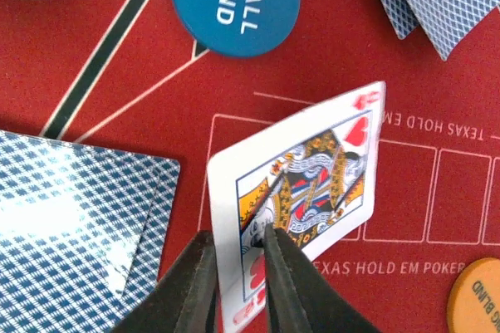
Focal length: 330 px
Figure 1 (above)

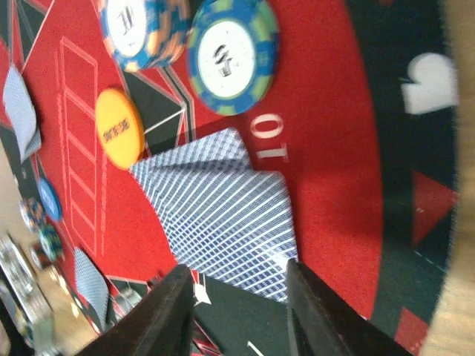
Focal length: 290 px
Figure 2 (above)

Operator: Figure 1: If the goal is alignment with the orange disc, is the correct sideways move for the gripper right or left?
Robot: Right
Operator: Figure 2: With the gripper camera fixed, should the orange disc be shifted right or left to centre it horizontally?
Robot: Right
